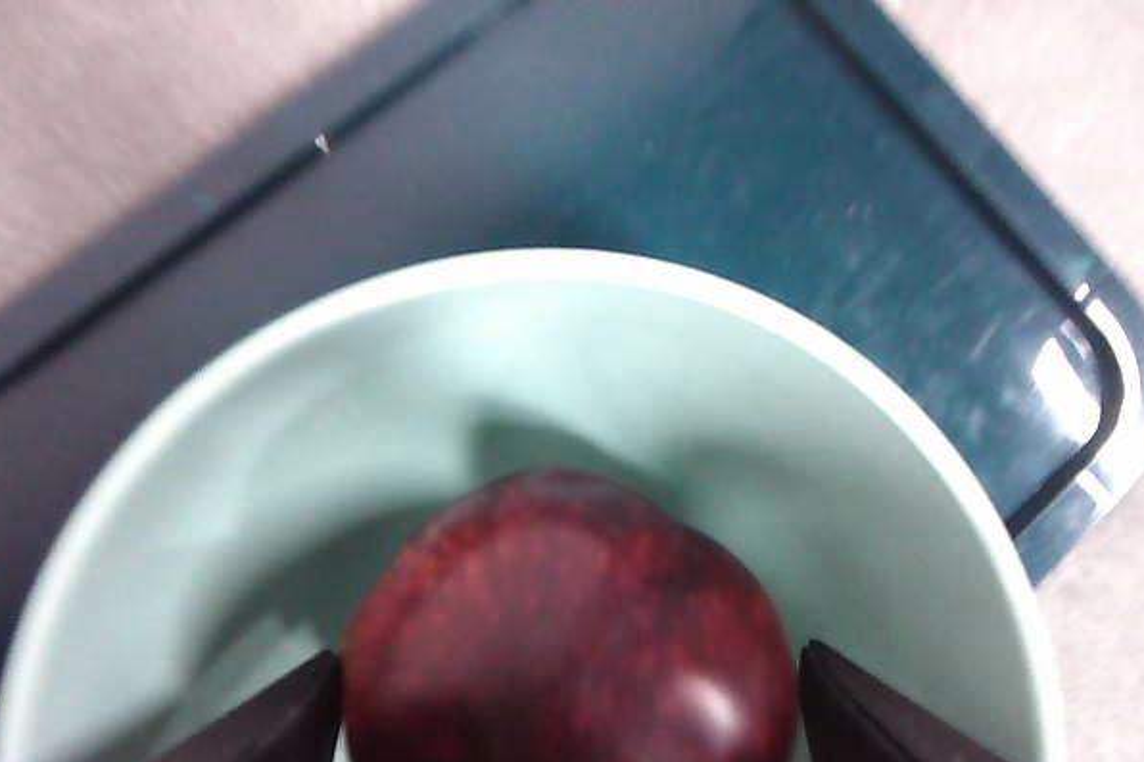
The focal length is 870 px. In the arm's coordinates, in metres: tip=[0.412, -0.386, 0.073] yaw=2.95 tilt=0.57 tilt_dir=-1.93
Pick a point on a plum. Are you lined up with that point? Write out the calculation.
Plum: at (571, 693)
Going straight down, the gripper lands at: (581, 671)
Error right in the image: about -0.005 m
Error up in the image: about -0.001 m
Image right, in the arm's axes = (cos(yaw), sin(yaw)) = (cos(2.95), sin(2.95)) = (-0.982, 0.190)
Image up, in the arm's axes = (-sin(yaw), cos(yaw)) = (-0.190, -0.982)
Move = error right * image right + error up * image up = -0.005 * (-0.982, 0.190) + (-0.001) * (-0.190, -0.982) = (0.005, 0.000) m
New position = tip + move = (0.412, -0.386) + (0.005, 0.000) = (0.417, -0.386) m
Length of the move = sqrt(0.005^2 + 0.000^2) = 0.005 m
Lined up (within 0.02 m)? 0.005 < 0.02, so yes
